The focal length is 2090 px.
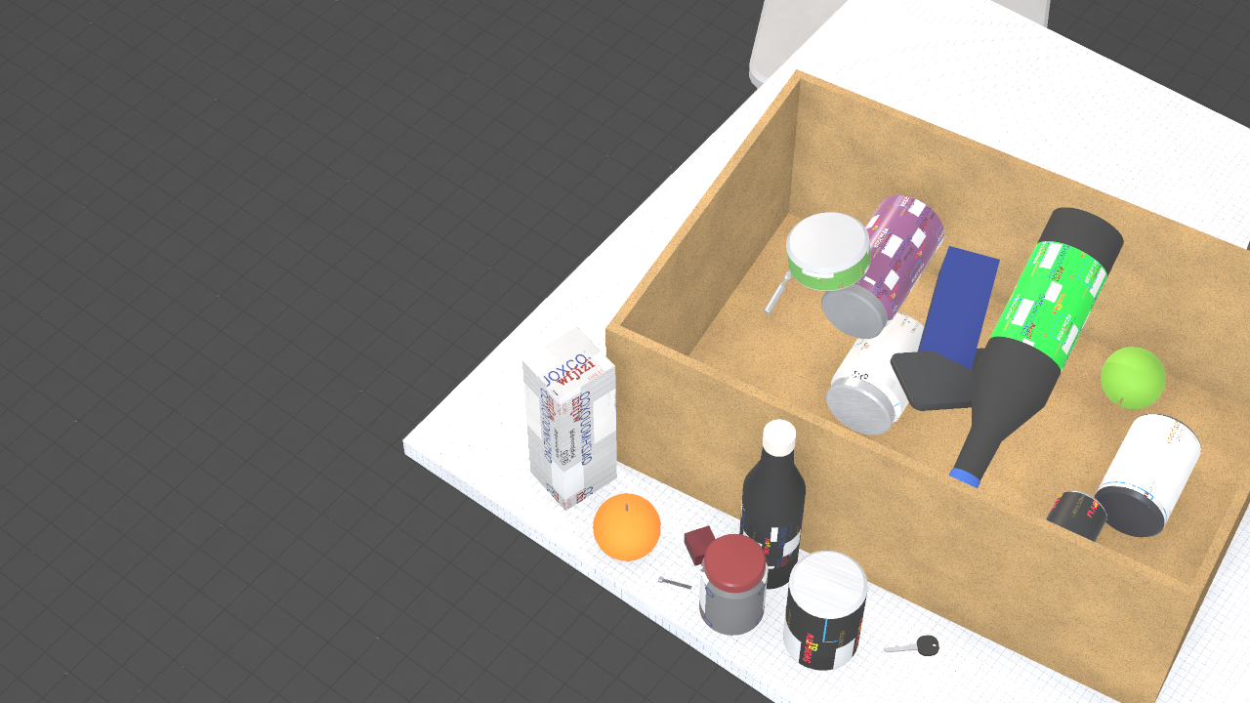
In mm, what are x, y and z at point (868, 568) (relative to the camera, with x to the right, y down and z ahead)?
(242, 216, 2069)

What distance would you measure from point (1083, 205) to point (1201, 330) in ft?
0.615

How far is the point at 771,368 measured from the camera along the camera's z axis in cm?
224.3

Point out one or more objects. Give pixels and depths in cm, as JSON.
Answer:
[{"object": "bottle", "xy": [775, 502], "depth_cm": 196.4}]

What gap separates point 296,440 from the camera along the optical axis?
3.331m

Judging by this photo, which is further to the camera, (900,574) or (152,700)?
(152,700)

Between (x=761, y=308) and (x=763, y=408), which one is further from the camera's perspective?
(x=761, y=308)

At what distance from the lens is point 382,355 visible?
3.432 m

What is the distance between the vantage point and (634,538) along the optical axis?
6.753 ft

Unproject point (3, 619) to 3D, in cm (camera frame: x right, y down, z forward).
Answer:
(-93.5, 40.3, 313.8)

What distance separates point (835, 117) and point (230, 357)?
4.974ft

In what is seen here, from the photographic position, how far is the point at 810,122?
7.365 feet

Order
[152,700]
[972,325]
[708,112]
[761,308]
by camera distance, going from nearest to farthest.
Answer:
[972,325]
[761,308]
[152,700]
[708,112]

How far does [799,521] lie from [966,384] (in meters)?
0.220

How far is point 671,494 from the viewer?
215.1cm

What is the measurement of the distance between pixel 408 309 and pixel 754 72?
73.1 centimetres

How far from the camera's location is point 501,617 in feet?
10.287

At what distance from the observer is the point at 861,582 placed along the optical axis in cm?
196.0
